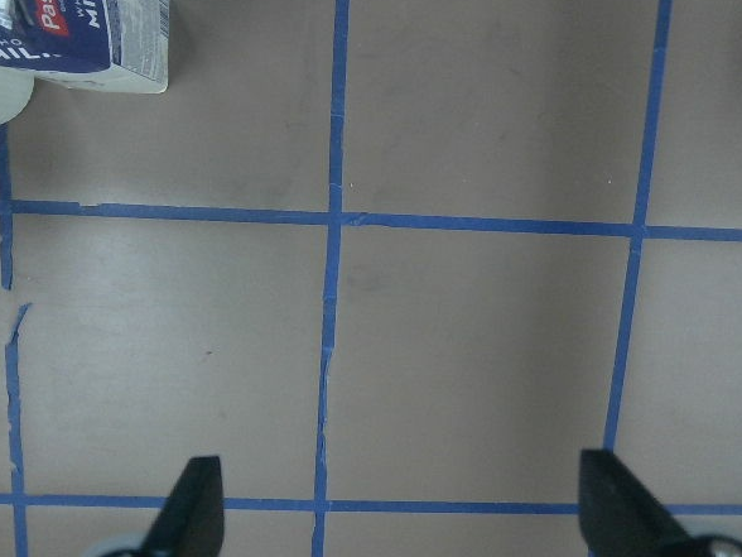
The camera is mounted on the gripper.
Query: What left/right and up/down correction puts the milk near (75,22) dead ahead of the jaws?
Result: 153 mm to the left, 162 mm up
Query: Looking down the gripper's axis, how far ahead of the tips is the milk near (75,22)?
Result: About 149 mm
